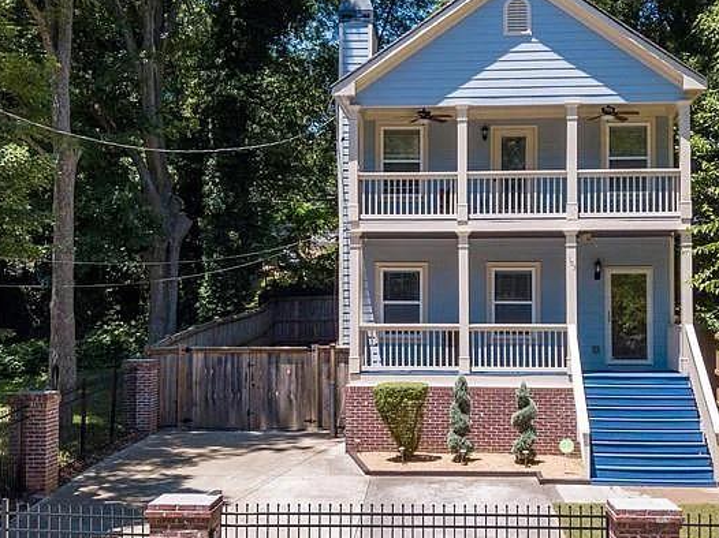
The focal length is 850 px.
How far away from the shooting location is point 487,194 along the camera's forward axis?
1847cm

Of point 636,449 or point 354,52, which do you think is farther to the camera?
point 354,52

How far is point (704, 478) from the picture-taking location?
14.5 meters

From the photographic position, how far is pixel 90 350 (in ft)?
100

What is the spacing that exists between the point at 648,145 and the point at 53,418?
13852mm

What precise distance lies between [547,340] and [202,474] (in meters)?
7.95

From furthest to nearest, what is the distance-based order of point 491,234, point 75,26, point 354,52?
point 75,26 > point 354,52 > point 491,234

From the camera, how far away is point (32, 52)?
23658 mm

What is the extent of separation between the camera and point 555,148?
19.7 m

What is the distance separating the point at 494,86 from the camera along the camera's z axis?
18397 millimetres

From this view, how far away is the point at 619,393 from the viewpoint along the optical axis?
16845mm

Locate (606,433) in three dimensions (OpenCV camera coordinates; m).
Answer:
(4.60, 3.06, 15.65)

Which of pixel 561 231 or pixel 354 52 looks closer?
pixel 561 231

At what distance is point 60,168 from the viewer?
1952cm

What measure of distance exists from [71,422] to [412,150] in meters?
9.73

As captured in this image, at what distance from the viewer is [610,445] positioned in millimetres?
15365

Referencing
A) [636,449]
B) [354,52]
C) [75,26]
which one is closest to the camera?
[636,449]

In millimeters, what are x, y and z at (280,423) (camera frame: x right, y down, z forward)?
(-1758, 3514, 19396)

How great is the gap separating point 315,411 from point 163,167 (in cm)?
1197

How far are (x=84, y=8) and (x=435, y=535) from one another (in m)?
21.9

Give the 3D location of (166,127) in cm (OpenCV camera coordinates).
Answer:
(-605, -444, 2724)

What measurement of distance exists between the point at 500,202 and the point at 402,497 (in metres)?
7.55

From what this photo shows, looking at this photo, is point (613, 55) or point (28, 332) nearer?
point (613, 55)
